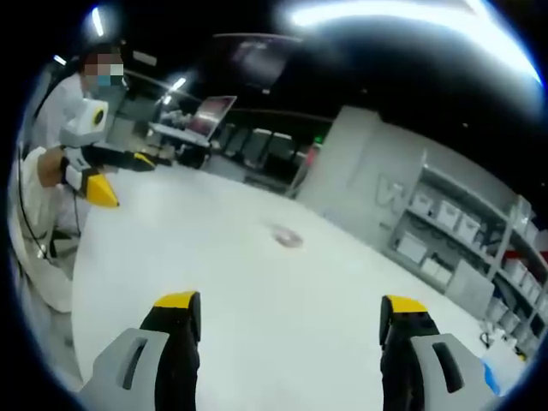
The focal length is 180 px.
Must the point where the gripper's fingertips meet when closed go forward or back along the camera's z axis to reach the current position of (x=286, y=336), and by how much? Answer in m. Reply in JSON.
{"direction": "forward", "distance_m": 0.042}

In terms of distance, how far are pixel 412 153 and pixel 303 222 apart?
8.628ft

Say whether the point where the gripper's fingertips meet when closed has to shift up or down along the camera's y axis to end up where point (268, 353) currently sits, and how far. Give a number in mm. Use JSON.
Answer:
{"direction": "down", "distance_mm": 81}

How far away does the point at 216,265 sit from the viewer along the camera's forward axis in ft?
0.776

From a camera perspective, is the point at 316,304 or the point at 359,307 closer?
the point at 316,304

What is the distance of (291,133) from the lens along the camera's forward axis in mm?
3644

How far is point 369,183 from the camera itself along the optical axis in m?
2.619

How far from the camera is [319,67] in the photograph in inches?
85.16

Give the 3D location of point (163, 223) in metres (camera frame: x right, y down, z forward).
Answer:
(-0.203, 0.017, 0.252)

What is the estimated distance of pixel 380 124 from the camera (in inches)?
101.40

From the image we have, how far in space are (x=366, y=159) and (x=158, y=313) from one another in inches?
122.33

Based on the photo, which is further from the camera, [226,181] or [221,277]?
[226,181]

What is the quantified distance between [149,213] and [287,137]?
3824 millimetres

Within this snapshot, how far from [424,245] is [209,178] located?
239.0cm

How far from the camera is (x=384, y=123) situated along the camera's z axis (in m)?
2.543

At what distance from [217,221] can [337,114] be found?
11.413ft

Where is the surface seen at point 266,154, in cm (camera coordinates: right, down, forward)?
(-41.2, -130.4, 389.9)

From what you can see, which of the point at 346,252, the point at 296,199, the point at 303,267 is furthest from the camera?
the point at 296,199

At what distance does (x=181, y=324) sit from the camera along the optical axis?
0.063 m

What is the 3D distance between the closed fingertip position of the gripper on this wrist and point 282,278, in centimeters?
17.2

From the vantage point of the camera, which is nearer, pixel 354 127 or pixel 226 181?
pixel 226 181

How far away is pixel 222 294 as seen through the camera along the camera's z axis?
7.39 inches

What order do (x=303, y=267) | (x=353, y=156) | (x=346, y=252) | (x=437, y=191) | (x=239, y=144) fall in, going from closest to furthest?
(x=303, y=267), (x=346, y=252), (x=437, y=191), (x=353, y=156), (x=239, y=144)

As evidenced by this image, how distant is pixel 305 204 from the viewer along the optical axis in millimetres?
2991

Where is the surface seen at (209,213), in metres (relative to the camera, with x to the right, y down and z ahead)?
(-0.173, 0.002, 0.389)

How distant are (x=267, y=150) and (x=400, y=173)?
9.133 ft

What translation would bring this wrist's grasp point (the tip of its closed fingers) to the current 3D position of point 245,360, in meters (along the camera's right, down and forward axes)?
(-0.047, 0.076, -0.010)
